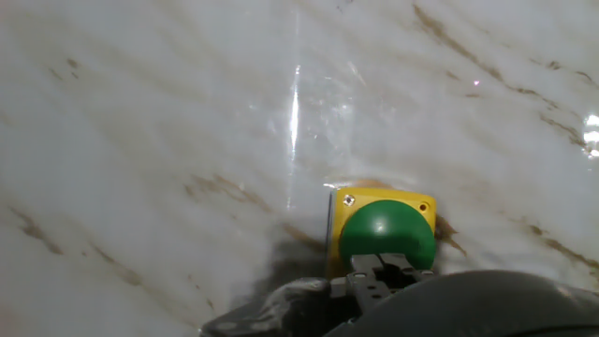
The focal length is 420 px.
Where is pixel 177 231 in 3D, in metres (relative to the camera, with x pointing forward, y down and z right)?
(0.356, 0.051, -0.108)

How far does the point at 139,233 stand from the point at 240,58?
170mm

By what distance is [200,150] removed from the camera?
0.36 m

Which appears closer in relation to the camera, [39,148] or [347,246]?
[347,246]

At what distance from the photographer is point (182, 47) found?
361 mm

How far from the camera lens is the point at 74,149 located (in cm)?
35.7

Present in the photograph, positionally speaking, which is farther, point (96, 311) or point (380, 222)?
point (96, 311)

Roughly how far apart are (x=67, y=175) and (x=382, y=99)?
0.894ft

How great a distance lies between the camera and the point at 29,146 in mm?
356

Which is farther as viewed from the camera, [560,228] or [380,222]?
[560,228]

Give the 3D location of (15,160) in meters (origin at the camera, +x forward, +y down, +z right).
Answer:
(0.355, -0.009, -0.243)

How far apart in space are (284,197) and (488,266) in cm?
18.2

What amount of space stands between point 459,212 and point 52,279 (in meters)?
0.34

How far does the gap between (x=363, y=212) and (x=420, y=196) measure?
49mm

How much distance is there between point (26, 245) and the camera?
0.35 m

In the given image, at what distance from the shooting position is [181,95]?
360mm

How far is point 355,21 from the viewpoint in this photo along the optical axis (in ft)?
1.20

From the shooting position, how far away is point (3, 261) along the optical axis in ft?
1.16

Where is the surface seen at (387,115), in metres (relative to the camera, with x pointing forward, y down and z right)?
(0.363, -0.048, 0.071)

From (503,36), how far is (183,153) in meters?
0.29

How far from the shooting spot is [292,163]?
1.183 ft
